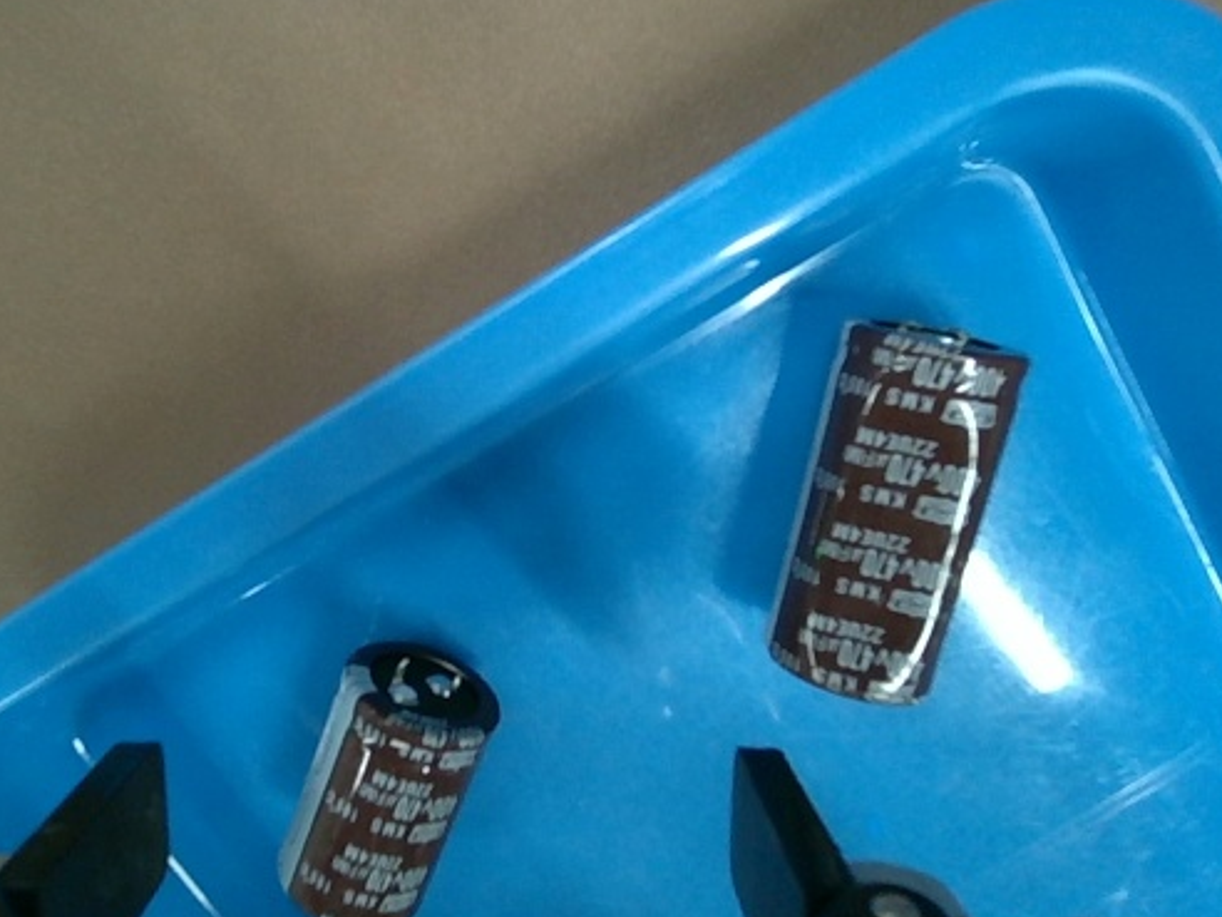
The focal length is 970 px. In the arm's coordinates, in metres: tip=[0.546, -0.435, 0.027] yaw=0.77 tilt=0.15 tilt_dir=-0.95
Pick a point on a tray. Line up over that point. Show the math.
Tray: at (555, 500)
Going straight down, the gripper lands at: (450, 790)
Offset right in the picture ≈ 0.019 m
Offset up in the picture ≈ 0.044 m
Picture right, in the arm's axes = (cos(yaw), sin(yaw)) = (cos(0.77), sin(0.77)) = (0.718, 0.696)
Picture up, in the arm's axes = (-sin(yaw), cos(yaw)) = (-0.696, 0.718)
Move = offset right × picture right + offset up × picture up = 0.019 × (0.718, 0.696) + 0.044 × (-0.696, 0.718) = (-0.017, 0.045) m
Goal = tip + move = (0.546, -0.435) + (-0.017, 0.045) = (0.529, -0.390) m
Distance to move = √((-0.017)² + 0.045²) = 0.048 m
Lined up before moving (within 0.02 m)? 0.048 ≥ 0.02, so no
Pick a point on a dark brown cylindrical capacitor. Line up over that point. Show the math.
Dark brown cylindrical capacitor: at (925, 398)
Going straight down, the gripper lands at: (450, 790)
Offset right in the picture ≈ 0.075 m
Offset up in the picture ≈ 0.068 m
Picture right, in the arm's axes = (cos(yaw), sin(yaw)) = (cos(0.77), sin(0.77)) = (0.718, 0.696)
Picture up, in the arm's axes = (-sin(yaw), cos(yaw)) = (-0.696, 0.718)
Move = offset right × picture right + offset up × picture up = 0.075 × (0.718, 0.696) + 0.068 × (-0.696, 0.718) = (0.007, 0.101) m
Goal = tip + move = (0.546, -0.435) + (0.007, 0.101) = (0.553, -0.334) m
Distance to move = √(0.007² + 0.101²) = 0.101 m
Lined up before moving (within 0.02 m)? 0.101 ≥ 0.02, so no
